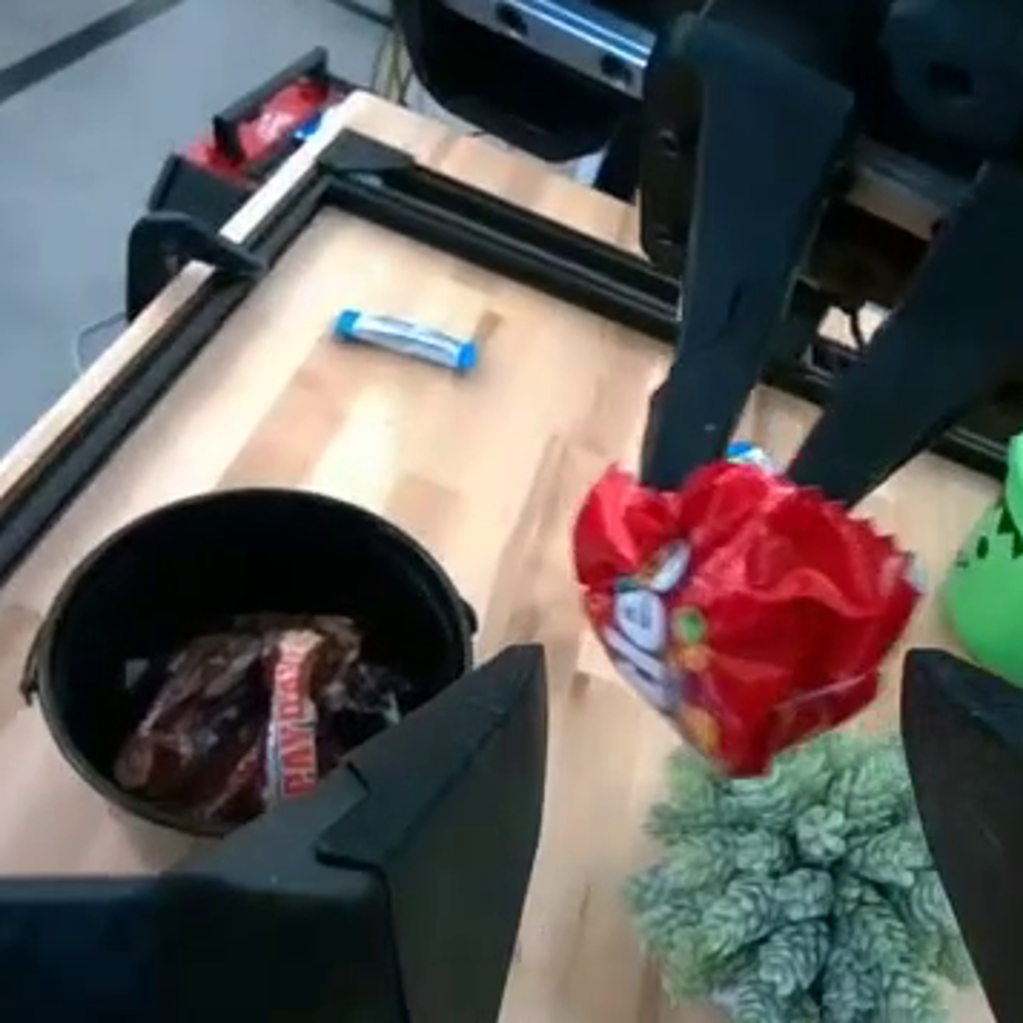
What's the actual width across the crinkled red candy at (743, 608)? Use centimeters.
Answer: 4.7
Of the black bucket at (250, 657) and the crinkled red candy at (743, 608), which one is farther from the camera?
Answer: black bucket
